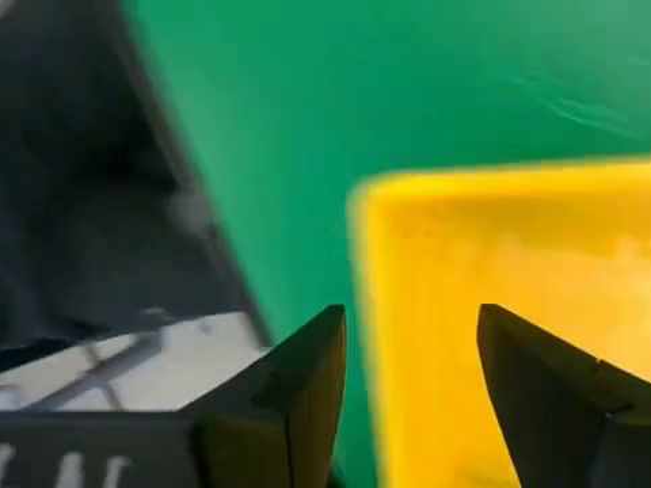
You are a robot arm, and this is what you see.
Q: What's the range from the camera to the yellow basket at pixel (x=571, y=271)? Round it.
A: 17 cm
